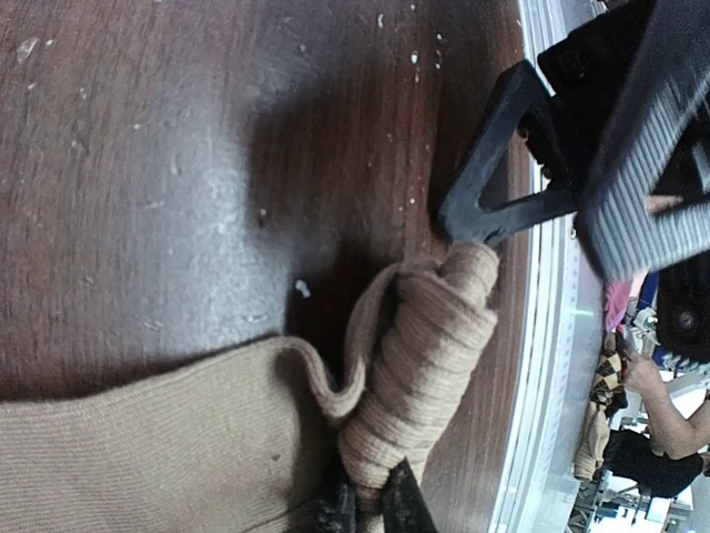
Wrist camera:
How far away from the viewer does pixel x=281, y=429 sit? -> 0.078m
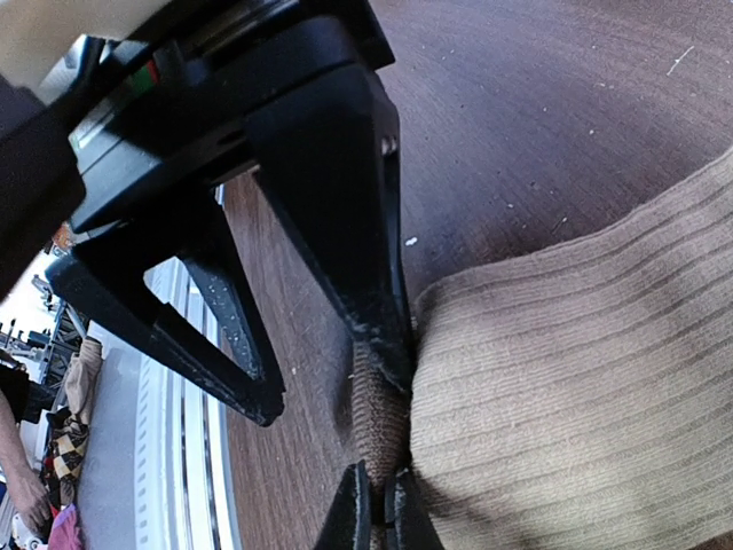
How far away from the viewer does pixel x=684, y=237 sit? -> 0.070m
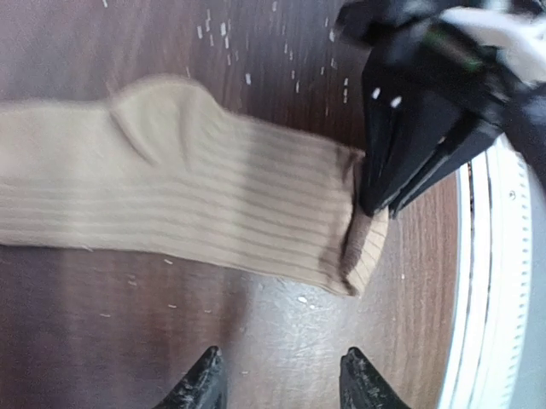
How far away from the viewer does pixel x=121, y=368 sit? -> 0.119m
